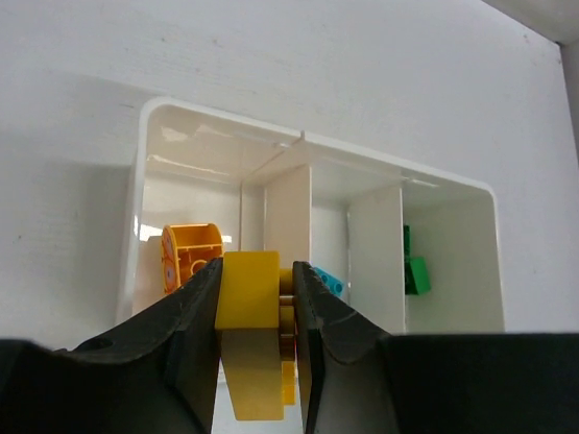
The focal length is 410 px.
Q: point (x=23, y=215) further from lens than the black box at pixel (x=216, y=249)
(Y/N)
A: no black box visible
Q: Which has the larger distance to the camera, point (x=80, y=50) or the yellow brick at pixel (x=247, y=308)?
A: point (x=80, y=50)
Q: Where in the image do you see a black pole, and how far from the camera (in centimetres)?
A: no black pole in view
